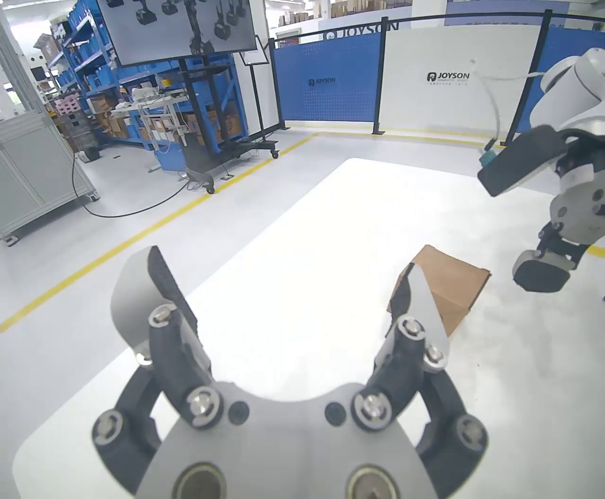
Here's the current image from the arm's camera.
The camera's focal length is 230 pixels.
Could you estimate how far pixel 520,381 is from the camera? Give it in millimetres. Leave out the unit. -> 256
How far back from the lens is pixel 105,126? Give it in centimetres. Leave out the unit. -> 392.3
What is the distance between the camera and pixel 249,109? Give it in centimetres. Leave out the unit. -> 300.1
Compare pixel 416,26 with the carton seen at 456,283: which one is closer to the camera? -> carton seen at 456,283
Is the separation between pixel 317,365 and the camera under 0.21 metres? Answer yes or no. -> No
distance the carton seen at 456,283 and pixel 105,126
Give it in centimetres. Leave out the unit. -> 587.9
